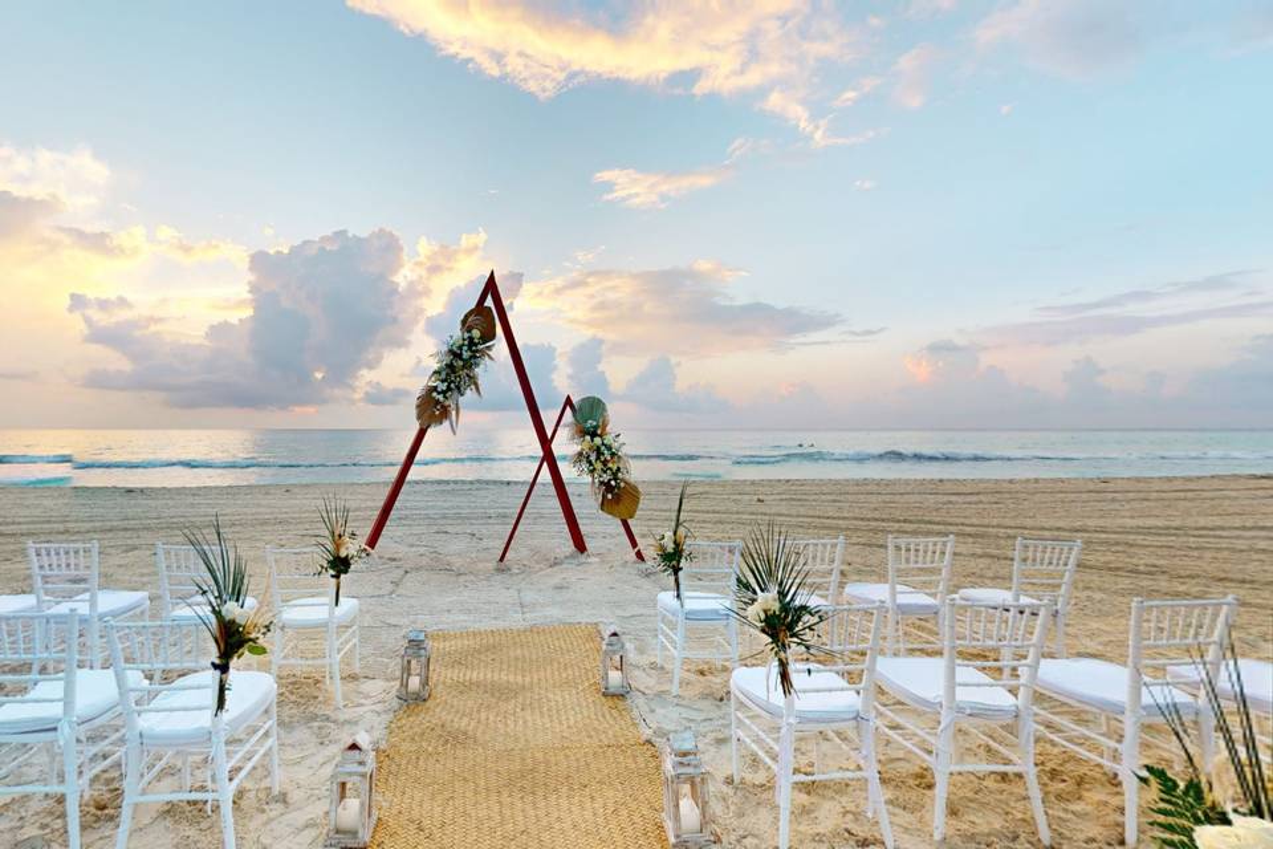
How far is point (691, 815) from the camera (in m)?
2.861
